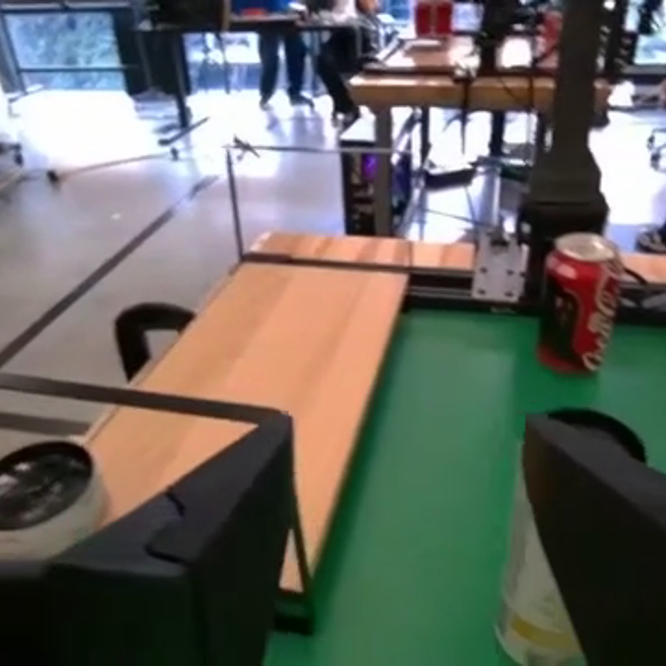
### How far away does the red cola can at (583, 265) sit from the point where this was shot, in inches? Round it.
21 inches

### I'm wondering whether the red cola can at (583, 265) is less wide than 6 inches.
yes

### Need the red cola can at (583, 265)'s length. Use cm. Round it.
14 centimeters

